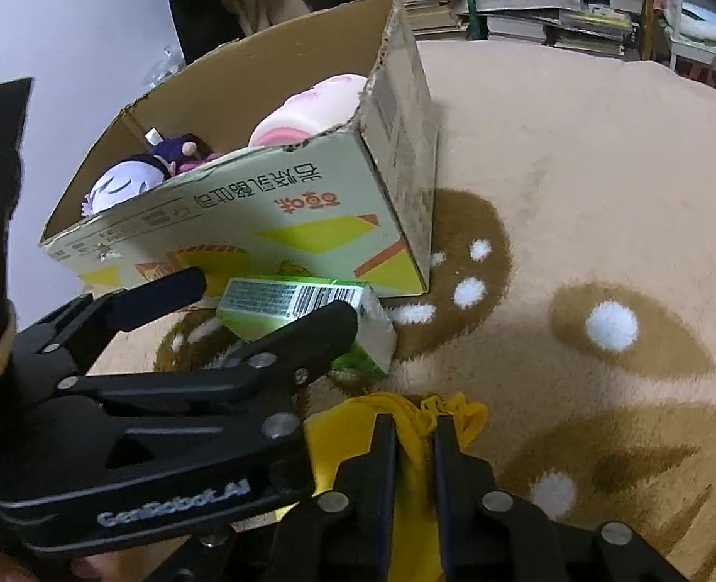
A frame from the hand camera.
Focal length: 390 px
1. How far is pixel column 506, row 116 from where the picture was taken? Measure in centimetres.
It's about 26.2 centimetres away.
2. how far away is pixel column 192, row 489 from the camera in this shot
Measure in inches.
Maybe 2.6 inches.
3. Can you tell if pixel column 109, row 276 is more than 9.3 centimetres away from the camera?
yes
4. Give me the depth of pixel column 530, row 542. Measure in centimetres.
5.7 centimetres, roughly.
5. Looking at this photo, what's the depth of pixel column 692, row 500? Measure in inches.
It's 4.0 inches away.
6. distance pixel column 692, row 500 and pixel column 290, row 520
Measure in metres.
Roughly 0.167 metres in a straight line.
